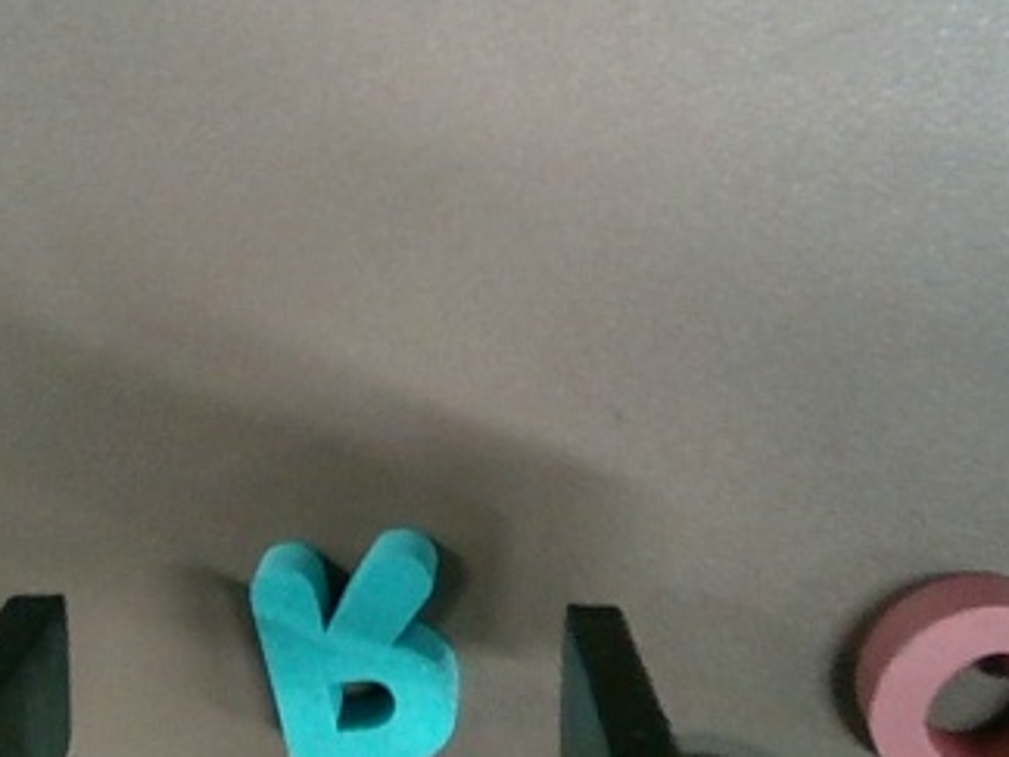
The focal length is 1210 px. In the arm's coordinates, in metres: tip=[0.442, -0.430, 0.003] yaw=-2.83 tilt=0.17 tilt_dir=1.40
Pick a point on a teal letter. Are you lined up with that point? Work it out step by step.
Teal letter: pixel (356, 652)
Going straight down, the gripper lands at: (316, 680)
Offset right in the image ≈ 0.006 m
Offset up in the image ≈ 0.004 m
Image right, in the arm's axes = (cos(yaw), sin(yaw)) = (cos(-2.83), sin(-2.83)) = (-0.952, -0.307)
Image up, in the arm's axes = (-sin(yaw), cos(yaw)) = (0.307, -0.952)
Move = offset right × image right + offset up × image up = 0.006 × (-0.952, -0.307) + 0.004 × (0.307, -0.952) = (-0.004, -0.006) m
Goal = tip + move = (0.442, -0.430) + (-0.004, -0.006) = (0.438, -0.436) m
Distance to move = √((-0.004)² + (-0.006)²) = 0.007 m
Lined up (within 0.02 m)? 0.007 < 0.02, so yes
